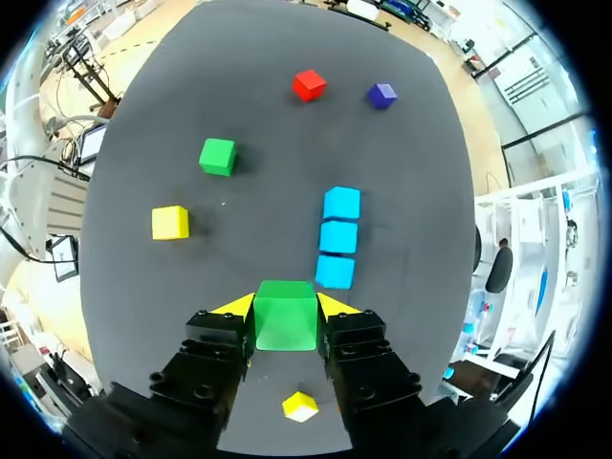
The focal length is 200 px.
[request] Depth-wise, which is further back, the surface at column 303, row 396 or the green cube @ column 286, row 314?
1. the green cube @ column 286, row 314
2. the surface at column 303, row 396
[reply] 2. the surface at column 303, row 396
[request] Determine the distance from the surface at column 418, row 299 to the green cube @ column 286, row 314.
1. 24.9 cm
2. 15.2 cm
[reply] 1. 24.9 cm
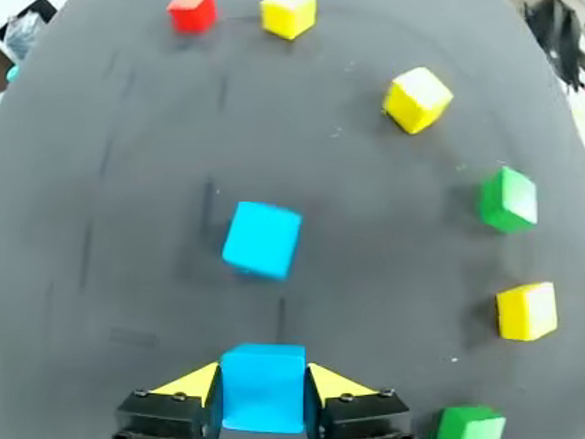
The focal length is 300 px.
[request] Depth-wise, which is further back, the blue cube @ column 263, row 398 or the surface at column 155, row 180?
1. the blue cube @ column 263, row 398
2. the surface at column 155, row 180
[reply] 2. the surface at column 155, row 180
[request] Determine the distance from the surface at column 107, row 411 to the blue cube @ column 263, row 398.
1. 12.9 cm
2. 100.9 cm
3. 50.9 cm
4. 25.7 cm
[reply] 1. 12.9 cm
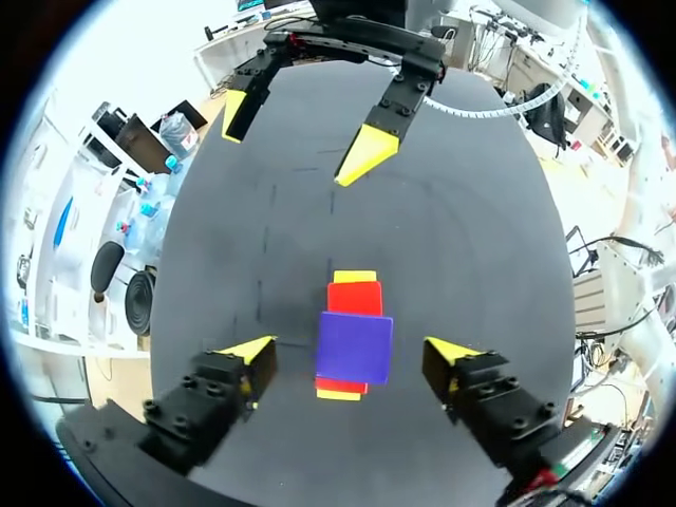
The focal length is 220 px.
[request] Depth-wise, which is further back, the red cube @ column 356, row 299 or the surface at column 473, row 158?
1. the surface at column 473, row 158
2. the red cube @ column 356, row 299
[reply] 1. the surface at column 473, row 158
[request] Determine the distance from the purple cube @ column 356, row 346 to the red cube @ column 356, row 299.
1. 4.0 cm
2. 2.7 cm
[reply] 2. 2.7 cm
